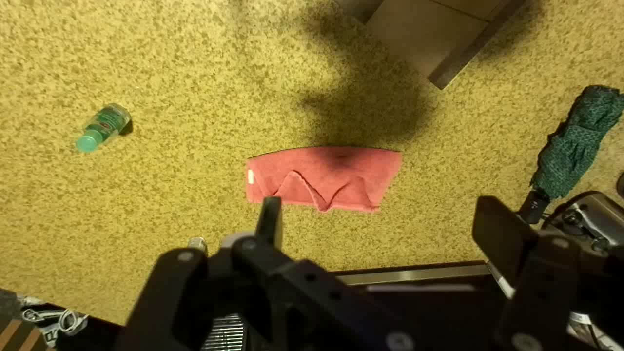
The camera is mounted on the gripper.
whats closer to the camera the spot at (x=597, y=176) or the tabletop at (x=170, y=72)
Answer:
The tabletop at (x=170, y=72)
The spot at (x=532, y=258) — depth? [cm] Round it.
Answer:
11 cm
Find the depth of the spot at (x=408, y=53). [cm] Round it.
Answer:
55 cm
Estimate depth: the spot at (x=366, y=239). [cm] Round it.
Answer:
75 cm
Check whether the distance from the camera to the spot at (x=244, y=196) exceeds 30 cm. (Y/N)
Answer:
Y
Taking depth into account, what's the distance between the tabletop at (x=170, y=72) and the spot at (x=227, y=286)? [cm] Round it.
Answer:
50 cm
